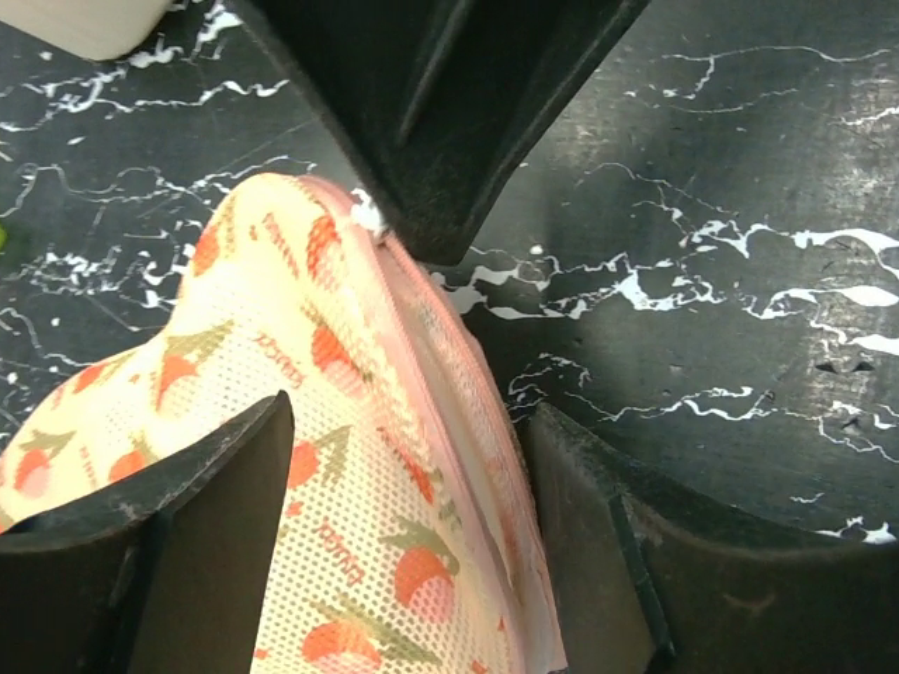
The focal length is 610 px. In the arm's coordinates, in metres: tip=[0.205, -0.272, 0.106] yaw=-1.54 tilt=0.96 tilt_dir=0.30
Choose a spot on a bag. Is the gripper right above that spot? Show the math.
Bag: pixel (406, 593)
Where the gripper would land: (499, 399)
Error right in the picture ≈ -0.011 m
Error up in the picture ≈ -0.054 m
Picture right, in the arm's axes = (cos(yaw), sin(yaw)) = (cos(-1.54), sin(-1.54)) = (0.031, -1.000)
Picture up, in the arm's axes = (-sin(yaw), cos(yaw)) = (1.000, 0.031)
Move = error right * picture right + error up * picture up = -0.011 * (0.031, -1.000) + (-0.054) * (1.000, 0.031) = (-0.054, 0.009) m
Target = tip + move = (0.205, -0.272) + (-0.054, 0.009) = (0.151, -0.263) m
Length of the move = sqrt((-0.054)^2 + 0.009^2) = 0.055 m
Lined up (within 0.02 m)? 0.055 >= 0.02, so no
